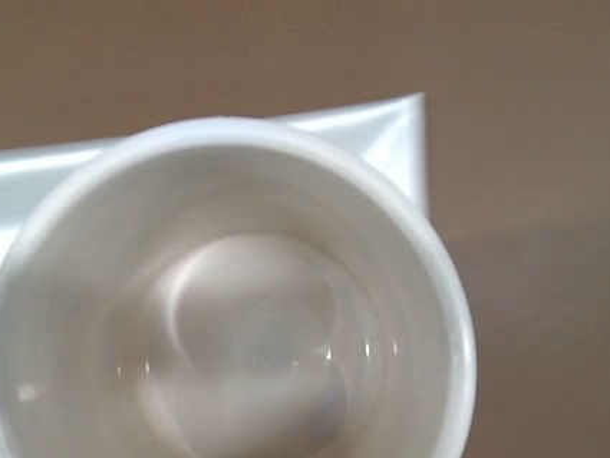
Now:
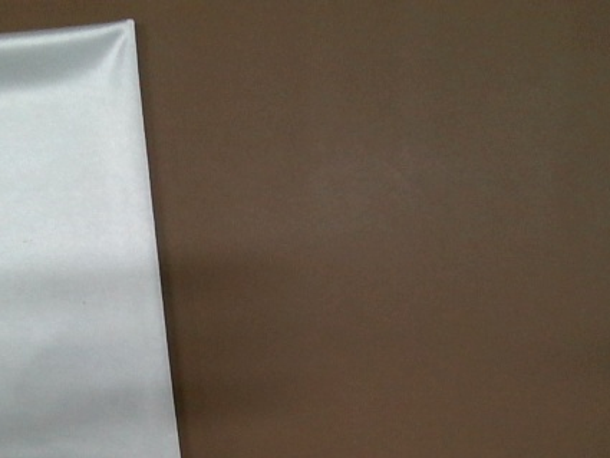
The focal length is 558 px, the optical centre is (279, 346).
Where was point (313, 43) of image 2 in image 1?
out of view
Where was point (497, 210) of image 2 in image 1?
out of view
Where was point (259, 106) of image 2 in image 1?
[559, 230]
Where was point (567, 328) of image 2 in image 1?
out of view
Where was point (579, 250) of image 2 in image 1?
out of view
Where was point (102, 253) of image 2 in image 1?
hidden
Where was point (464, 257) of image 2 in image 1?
out of view
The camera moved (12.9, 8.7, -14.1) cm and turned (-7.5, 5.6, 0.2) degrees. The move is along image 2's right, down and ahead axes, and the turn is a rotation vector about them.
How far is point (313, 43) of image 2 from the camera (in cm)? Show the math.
In image 1: out of view, so can't triangulate
Depth ≈ 41.4 cm
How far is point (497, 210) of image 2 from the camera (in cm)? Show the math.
In image 1: out of view, so can't triangulate
Depth ≈ 44.4 cm
